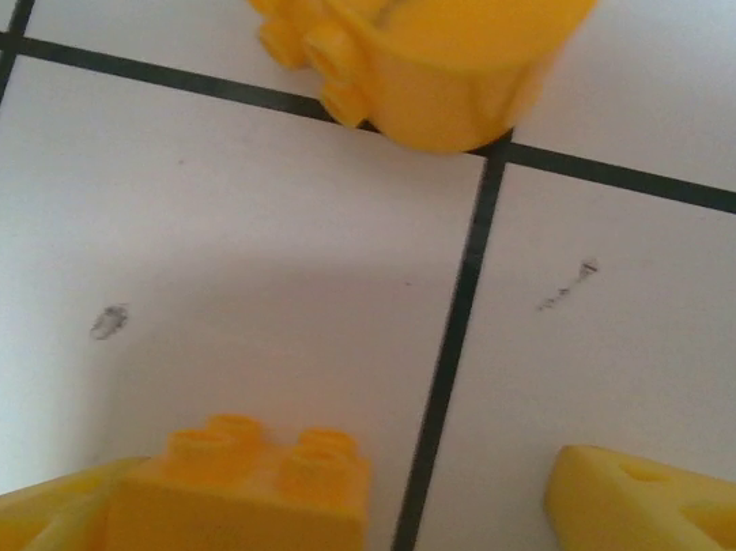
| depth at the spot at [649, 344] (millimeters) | 95 |
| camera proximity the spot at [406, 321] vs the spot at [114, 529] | spot at [114, 529] |
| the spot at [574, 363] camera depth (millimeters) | 95 |
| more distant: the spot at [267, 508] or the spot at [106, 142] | spot at [106, 142] |
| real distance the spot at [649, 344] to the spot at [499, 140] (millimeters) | 45 |
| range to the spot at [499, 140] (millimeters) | 101 |
